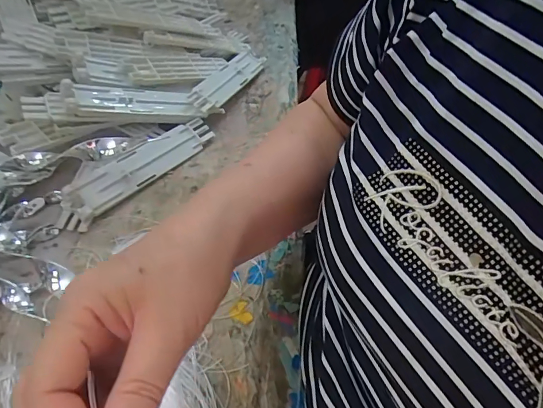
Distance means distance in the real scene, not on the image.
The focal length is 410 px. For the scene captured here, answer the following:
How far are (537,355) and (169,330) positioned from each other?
0.149 metres

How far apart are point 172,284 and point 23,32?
434 mm

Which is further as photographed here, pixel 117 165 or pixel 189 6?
pixel 189 6

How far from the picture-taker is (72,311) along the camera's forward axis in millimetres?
172

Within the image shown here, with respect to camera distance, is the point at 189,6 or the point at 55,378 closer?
the point at 55,378

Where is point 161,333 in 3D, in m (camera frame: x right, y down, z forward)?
(-0.048, 0.057, 0.179)

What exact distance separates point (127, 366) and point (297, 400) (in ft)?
0.567

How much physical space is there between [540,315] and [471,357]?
0.116 ft

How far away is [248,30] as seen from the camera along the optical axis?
68.8cm

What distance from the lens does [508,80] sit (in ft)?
0.583

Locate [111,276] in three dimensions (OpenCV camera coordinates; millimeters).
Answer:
(-72, 33, 184)

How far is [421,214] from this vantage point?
201 millimetres

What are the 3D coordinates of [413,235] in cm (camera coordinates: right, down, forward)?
(7.0, 1.6, 20.1)

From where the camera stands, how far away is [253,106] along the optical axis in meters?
0.551

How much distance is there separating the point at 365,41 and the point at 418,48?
4.8 centimetres

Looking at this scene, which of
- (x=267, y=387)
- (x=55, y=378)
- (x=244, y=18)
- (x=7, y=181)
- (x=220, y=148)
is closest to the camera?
(x=55, y=378)

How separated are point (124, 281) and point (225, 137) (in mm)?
342

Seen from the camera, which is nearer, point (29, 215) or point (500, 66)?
point (500, 66)

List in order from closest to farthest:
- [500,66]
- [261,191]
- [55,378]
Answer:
[55,378], [500,66], [261,191]

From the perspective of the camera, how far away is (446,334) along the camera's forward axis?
18.4cm

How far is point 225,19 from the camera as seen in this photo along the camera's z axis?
26.28 inches

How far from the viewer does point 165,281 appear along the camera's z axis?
7.41 inches

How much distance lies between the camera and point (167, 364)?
17.5 cm
